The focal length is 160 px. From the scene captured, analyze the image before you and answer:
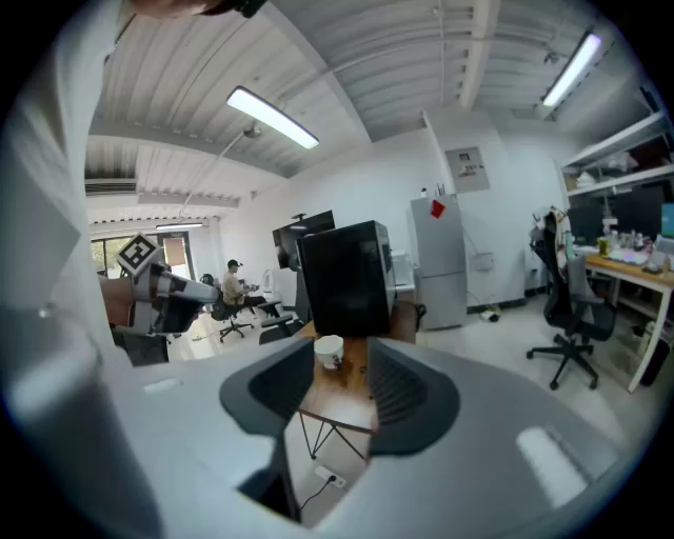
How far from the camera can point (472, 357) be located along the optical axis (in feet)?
3.43

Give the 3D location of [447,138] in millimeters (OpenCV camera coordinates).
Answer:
(1376, -1607, 1472)

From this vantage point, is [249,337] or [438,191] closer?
[438,191]

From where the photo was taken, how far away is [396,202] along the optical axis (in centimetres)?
203.4

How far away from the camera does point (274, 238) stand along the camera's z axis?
2621mm

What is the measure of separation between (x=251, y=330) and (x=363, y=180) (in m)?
3.17

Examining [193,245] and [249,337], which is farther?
[193,245]

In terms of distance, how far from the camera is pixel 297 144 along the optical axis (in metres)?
2.05

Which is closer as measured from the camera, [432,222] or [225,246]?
[432,222]

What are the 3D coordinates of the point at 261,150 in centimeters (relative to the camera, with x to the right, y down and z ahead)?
(-119.4, -174.6, 197.6)

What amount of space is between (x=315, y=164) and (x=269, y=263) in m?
2.17

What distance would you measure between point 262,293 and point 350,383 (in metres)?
3.43

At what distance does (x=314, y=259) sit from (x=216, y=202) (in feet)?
12.75

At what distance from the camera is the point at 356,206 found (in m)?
2.29

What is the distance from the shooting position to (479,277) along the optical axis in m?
1.57

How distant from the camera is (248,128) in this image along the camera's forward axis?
3.946 feet

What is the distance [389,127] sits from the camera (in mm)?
1899
